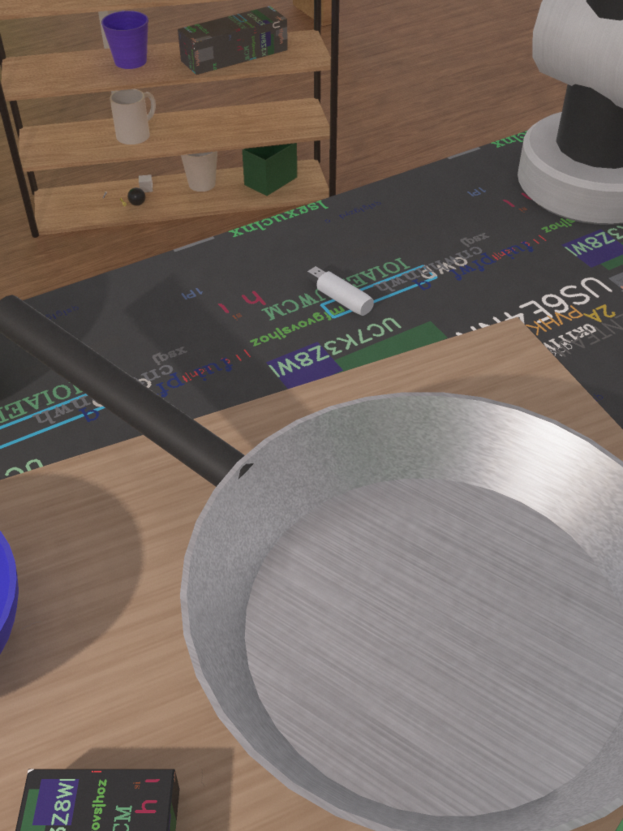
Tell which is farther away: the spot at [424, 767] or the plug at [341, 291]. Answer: plug at [341, 291]
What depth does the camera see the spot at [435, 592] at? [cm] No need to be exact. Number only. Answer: 48
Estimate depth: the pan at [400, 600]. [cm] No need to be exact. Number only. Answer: 47
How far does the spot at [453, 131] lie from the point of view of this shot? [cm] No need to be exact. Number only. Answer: 236
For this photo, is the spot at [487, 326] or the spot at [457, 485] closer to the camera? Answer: spot at [457, 485]
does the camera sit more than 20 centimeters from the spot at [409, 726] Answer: yep
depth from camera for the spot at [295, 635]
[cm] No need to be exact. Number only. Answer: 46
